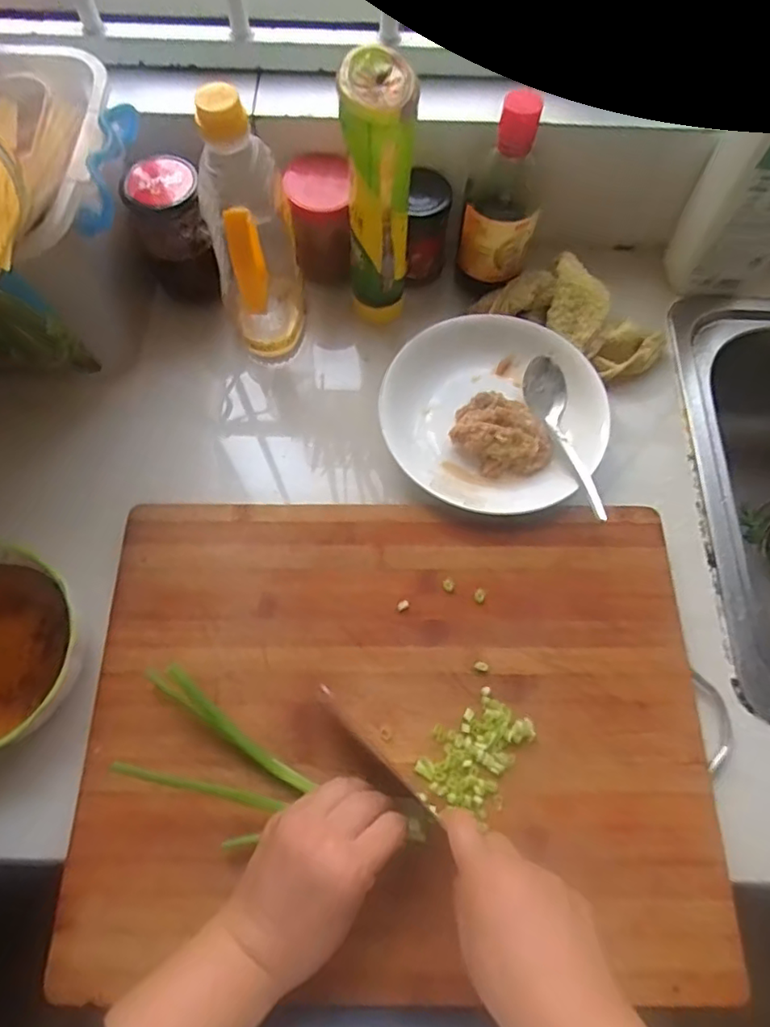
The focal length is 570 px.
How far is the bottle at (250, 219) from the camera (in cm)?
49.0
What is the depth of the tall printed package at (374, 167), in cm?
49.2
